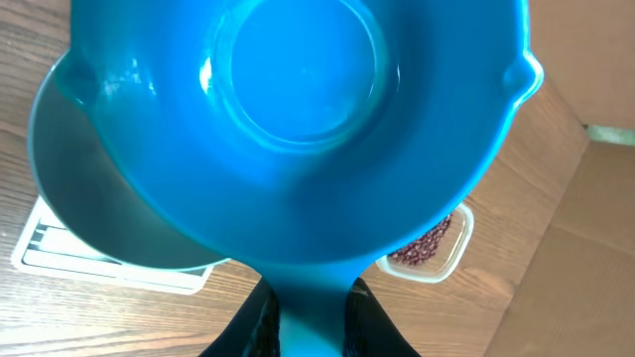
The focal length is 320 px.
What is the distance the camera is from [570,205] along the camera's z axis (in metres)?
0.727

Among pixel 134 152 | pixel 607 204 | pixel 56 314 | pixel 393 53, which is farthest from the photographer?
pixel 607 204

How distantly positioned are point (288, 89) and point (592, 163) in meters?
0.883

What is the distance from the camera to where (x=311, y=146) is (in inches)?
4.36

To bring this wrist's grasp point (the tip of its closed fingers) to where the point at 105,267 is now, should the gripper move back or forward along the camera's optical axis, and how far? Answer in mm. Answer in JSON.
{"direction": "forward", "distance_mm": 181}

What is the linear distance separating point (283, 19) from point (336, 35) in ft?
0.055

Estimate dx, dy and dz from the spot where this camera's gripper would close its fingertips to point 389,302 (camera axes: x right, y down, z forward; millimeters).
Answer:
(115, 167, 427)

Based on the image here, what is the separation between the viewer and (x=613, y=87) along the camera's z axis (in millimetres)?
532

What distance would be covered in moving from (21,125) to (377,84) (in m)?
0.273

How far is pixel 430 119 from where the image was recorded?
9.0 cm

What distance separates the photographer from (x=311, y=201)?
101 mm

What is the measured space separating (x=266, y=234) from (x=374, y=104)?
0.179 feet

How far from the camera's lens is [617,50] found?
1.466 ft

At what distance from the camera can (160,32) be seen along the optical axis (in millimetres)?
84

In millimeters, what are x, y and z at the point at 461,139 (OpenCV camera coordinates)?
(35, -10, 79)

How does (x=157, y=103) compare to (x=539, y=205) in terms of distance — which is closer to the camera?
(x=157, y=103)

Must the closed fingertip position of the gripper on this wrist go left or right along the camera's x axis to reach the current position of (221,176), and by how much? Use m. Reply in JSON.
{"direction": "left", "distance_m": 0.027}

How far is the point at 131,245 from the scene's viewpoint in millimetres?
216

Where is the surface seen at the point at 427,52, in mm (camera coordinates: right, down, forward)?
(30, -35, 88)

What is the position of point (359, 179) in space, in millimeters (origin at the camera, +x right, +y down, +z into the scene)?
(13, 0, 103)

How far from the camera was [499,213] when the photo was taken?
24.55 inches

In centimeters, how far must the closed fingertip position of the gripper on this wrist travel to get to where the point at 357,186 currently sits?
3.4

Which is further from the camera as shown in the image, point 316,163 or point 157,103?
point 316,163

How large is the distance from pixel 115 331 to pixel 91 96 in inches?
13.07

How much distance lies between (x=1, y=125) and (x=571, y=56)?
2.284 ft

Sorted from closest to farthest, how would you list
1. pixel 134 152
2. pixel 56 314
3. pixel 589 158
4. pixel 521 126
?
pixel 134 152
pixel 56 314
pixel 521 126
pixel 589 158

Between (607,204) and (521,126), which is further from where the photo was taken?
(607,204)
